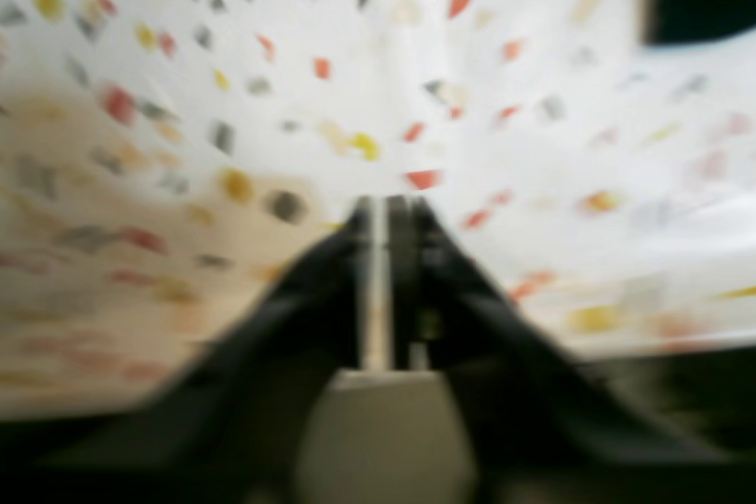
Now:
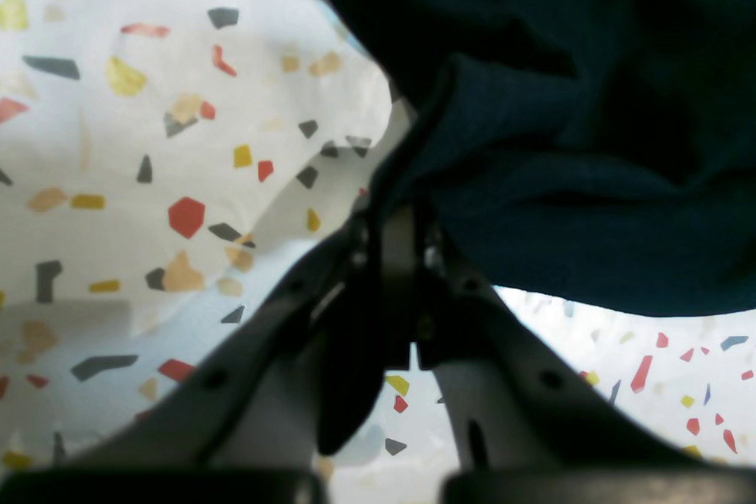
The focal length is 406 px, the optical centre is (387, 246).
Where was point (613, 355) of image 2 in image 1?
[615, 167]
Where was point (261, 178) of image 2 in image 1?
[146, 49]
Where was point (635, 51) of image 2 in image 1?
out of view
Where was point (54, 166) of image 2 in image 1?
out of view
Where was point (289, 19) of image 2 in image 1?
out of view
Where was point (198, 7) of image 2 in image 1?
out of view
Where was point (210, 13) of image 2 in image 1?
out of view
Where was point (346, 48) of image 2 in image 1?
out of view
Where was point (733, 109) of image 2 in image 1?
out of view
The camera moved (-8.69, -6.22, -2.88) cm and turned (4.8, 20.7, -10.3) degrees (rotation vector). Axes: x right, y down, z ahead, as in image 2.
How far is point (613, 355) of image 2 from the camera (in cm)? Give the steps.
Same point in image 1: (615, 167)
Lens distortion: small
Without the rotation = (615, 167) rotated by (-4.8, -20.7, 10.3) degrees = (454, 234)
Parallax in x = 454 - 613 = -159 px
Pixels from centre = 454 - 387 = 67 px
Depth = (focal length · move right - pixels from centre · move ahead) / parallax = (406 · (-8.69) - 67 · (-2.88)) / (-159) = (-3528.14 - (-192.96)) / (-159) = -3335.18 / (-159) = 21.0 cm
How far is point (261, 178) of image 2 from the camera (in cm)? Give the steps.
Same point in image 1: (146, 49)
Lens distortion: small
Without the rotation = (146, 49) rotated by (-4.8, -20.7, 10.3) degrees = (-42, -33)
Parallax in x = -42 - 261 = -303 px
Pixels from centre = -42 - 387 = -429 px
Depth = (focal length · move right - pixels from centre · move ahead) / parallax = (406 · (-8.69) - (-429) · (-2.88)) / (-303) = (-3528.14 - 1235.52) / (-303) = -4763.66 / (-303) = 15.7 cm
